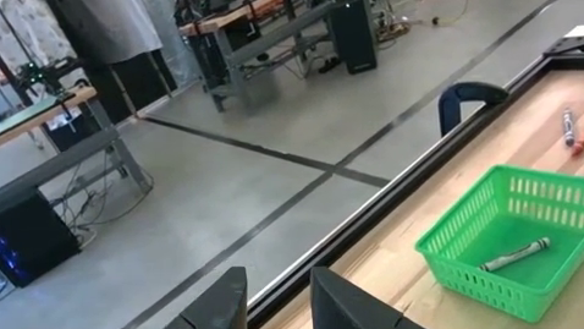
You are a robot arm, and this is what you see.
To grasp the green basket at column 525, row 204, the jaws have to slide right.
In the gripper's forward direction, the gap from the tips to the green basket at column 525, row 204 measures 29.5 centimeters.
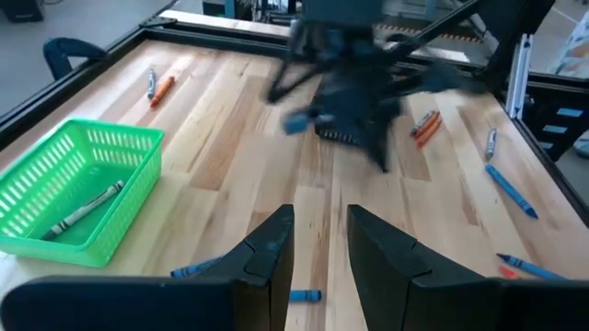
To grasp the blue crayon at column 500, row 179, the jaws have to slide right.
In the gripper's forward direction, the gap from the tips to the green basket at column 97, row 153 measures 23.6 centimeters.
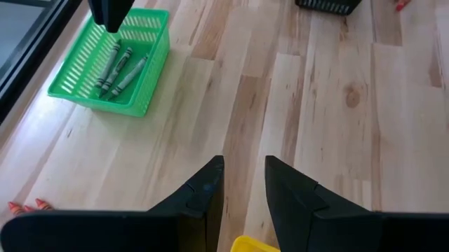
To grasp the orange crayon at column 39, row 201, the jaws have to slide left.
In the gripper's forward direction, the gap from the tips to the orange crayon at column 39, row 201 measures 12.7 centimeters.
